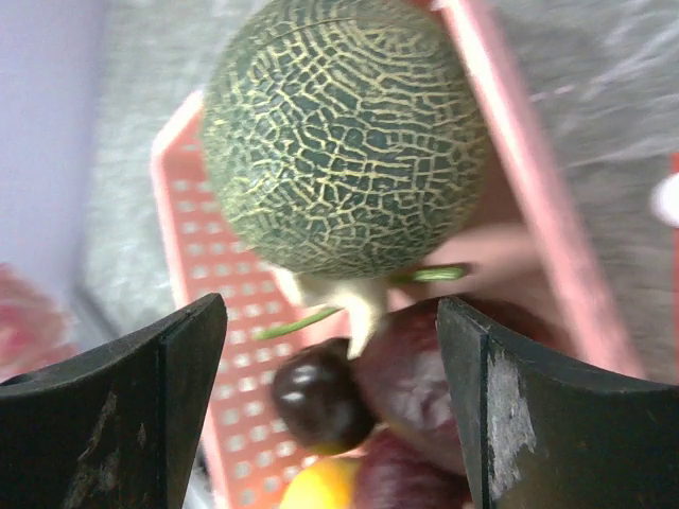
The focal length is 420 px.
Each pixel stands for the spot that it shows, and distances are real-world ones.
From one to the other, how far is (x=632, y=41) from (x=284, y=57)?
0.465 ft

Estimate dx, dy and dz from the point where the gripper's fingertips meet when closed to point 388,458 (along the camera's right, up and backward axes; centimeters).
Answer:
(2.2, -7.8, -4.1)

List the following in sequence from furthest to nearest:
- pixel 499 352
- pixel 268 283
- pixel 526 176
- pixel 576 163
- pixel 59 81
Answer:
pixel 59 81 > pixel 268 283 > pixel 576 163 > pixel 526 176 > pixel 499 352

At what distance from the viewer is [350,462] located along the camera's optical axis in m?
0.220

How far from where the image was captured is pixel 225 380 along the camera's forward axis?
249 millimetres

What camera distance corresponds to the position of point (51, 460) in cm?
6.1

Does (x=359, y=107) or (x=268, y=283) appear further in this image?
(x=268, y=283)

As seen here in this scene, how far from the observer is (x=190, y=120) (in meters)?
0.238

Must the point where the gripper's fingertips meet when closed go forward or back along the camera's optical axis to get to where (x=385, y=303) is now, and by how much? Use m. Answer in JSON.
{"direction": "forward", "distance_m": 0.063}

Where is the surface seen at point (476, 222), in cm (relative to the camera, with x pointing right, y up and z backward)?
(6.5, 1.5, -21.0)

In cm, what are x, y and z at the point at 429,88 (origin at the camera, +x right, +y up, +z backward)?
(2.6, 5.1, -13.0)

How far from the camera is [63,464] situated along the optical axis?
63 millimetres

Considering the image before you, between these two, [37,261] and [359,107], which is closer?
[359,107]

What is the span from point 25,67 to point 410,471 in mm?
640

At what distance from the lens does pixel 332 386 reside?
0.219 m

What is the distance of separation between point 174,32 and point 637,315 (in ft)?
1.489

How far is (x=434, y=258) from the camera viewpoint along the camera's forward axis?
226 mm

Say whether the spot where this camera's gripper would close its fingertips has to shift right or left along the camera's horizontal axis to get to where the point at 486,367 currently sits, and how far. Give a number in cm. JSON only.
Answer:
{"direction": "right", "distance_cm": 3.5}

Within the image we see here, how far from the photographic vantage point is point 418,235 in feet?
0.475

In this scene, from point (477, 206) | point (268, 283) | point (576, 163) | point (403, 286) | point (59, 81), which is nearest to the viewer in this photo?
point (576, 163)

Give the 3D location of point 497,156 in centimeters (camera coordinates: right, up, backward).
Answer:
(7.2, 4.6, -20.2)

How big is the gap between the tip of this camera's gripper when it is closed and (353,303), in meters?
0.060

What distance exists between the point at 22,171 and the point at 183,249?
0.462 meters

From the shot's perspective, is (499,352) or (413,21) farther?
(413,21)

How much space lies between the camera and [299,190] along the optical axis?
0.133 m

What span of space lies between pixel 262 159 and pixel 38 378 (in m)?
0.084

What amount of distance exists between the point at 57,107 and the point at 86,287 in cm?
25.7
